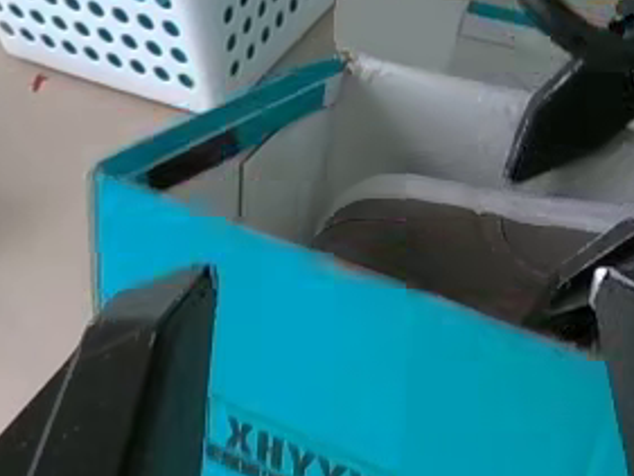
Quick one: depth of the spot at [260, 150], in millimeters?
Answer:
~280 millimeters
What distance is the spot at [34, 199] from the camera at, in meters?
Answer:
~0.411 meters
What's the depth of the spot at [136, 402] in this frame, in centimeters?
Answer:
~6.9 centimeters
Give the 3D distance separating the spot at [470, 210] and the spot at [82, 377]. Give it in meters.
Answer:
~0.219 meters
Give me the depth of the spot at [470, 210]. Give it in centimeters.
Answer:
~27.9 centimeters
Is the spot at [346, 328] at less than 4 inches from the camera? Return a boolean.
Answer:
False
